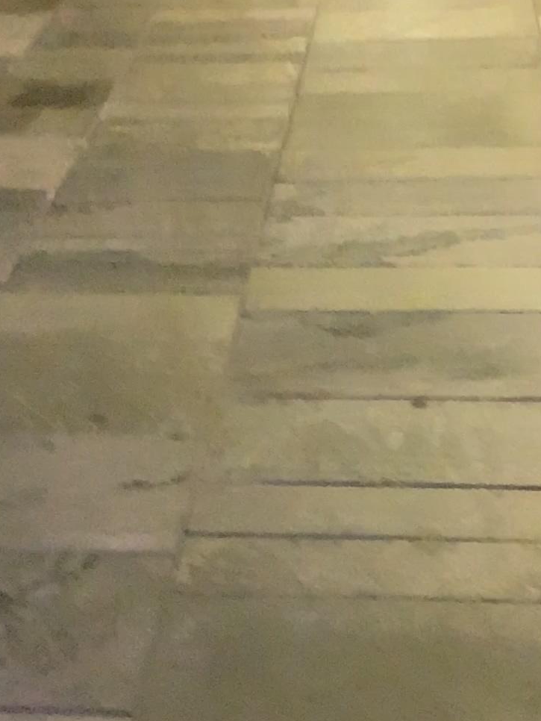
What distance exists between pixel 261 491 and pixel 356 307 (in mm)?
494

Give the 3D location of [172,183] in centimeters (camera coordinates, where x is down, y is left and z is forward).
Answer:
(-37, 20, 249)

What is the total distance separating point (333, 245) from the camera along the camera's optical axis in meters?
2.23

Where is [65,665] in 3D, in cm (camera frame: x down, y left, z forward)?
(36, 24, 143)

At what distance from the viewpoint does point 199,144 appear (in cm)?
264

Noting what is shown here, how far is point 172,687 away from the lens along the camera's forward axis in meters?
1.40

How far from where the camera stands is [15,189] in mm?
2507

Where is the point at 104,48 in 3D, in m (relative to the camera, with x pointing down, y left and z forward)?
(-0.82, 0.44, 3.19)

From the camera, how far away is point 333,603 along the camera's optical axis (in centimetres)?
148

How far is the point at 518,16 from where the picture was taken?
10.6ft

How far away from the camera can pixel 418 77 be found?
289 centimetres

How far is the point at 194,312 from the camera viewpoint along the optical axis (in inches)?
81.4

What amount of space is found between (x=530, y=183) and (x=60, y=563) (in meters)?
1.30

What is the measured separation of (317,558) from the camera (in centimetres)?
155
